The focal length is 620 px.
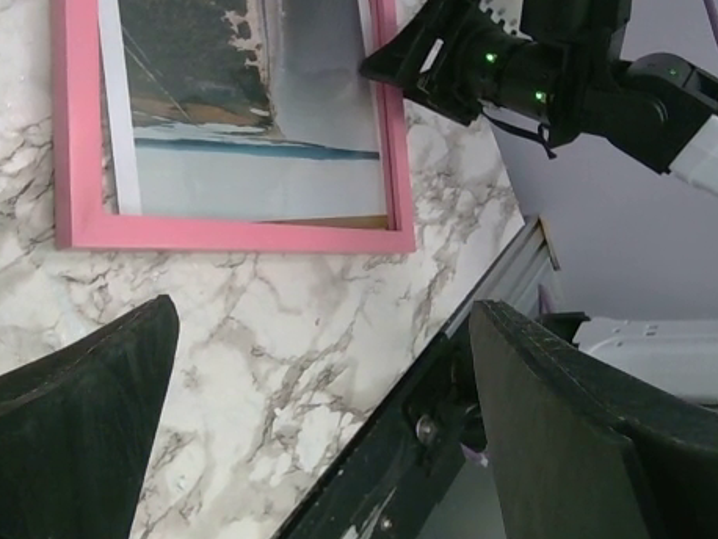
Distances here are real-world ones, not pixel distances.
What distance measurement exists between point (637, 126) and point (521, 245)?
0.41 meters

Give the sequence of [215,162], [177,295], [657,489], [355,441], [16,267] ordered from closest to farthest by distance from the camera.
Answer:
[657,489] → [16,267] → [177,295] → [215,162] → [355,441]

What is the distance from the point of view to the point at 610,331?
0.56 m

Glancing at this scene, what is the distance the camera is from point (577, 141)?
0.78 metres

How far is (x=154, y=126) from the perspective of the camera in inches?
16.35

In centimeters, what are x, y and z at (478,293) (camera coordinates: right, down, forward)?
(14.2, 2.8, 73.0)

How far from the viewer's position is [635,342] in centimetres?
53.3

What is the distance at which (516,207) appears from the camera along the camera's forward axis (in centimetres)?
83.1

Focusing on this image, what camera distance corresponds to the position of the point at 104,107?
1.282ft

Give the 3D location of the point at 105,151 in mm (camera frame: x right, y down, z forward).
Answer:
(-163, -76, 390)

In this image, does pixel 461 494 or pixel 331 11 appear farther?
pixel 461 494

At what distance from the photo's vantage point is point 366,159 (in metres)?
0.59

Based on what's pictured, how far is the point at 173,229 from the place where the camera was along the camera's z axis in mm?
398

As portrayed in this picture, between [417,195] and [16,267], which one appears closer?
[16,267]

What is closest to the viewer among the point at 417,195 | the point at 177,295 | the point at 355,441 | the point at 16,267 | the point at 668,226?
the point at 16,267

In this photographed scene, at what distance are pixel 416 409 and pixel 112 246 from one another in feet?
1.15

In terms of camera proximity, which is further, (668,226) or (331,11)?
(668,226)

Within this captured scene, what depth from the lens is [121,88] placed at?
39.9 cm

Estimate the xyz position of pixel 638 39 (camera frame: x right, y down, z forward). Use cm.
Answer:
(31.6, -25.9, 67.9)

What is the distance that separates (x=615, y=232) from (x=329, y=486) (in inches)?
20.74

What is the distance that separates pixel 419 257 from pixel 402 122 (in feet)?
0.46

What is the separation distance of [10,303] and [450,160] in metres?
0.50

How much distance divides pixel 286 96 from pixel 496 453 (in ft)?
1.43
